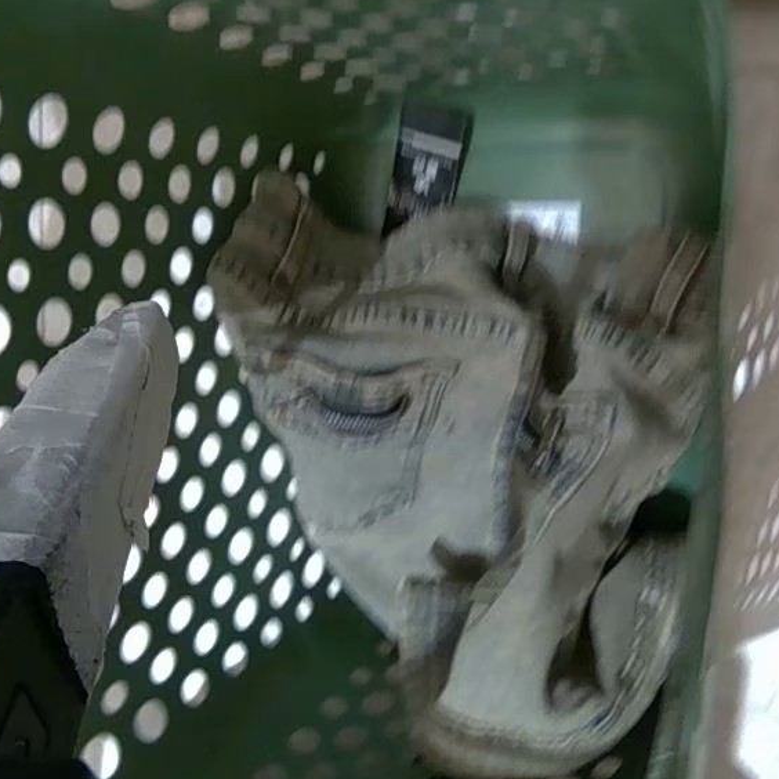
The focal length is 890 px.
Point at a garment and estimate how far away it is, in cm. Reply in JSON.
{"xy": [475, 354], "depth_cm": 44.7}
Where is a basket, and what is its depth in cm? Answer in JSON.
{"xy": [83, 36], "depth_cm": 33.2}
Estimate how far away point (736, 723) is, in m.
0.50
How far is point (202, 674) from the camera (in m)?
0.44
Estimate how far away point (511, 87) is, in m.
0.45
